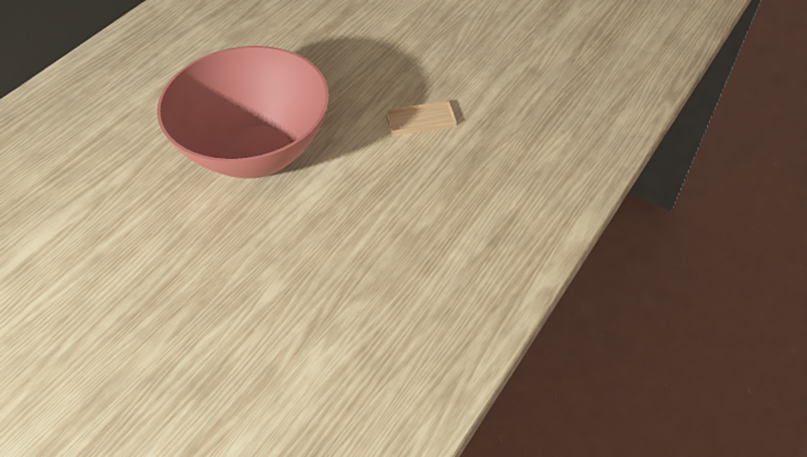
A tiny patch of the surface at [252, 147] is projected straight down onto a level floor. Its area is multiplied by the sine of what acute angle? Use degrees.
90

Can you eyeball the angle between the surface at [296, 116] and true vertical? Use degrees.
38

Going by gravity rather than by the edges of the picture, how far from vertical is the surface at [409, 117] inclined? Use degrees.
90

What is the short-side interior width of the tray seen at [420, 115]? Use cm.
4.2

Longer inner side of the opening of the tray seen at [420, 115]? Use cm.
9.2

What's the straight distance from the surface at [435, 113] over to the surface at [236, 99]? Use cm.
28.8

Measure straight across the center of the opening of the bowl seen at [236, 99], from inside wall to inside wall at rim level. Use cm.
21.5

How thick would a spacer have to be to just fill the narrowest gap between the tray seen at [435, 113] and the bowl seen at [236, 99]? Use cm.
11.0

